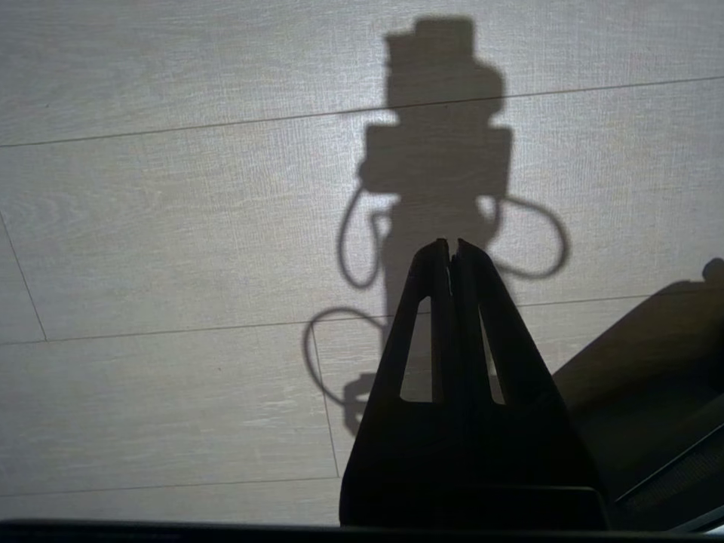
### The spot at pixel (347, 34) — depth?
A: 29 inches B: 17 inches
B

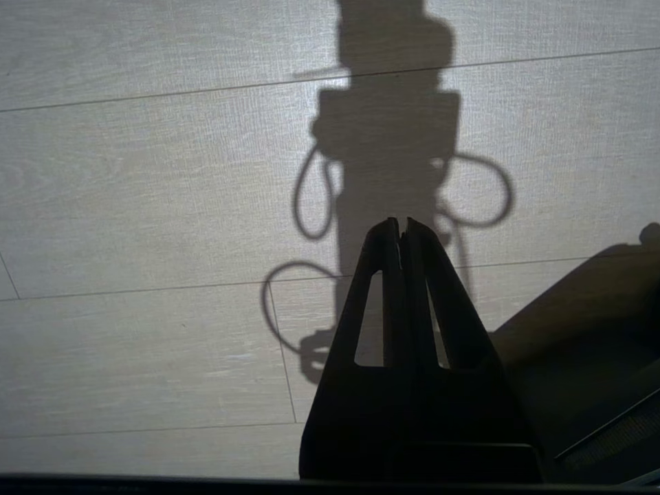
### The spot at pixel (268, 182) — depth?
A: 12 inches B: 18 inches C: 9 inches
B

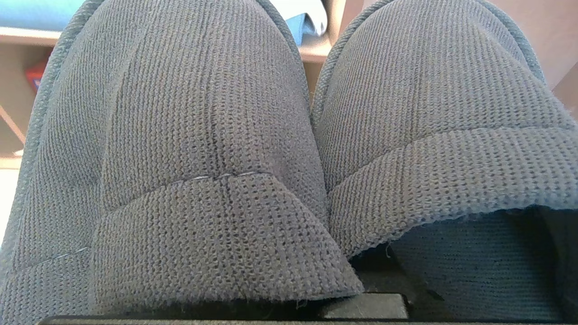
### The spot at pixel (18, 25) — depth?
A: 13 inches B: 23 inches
B

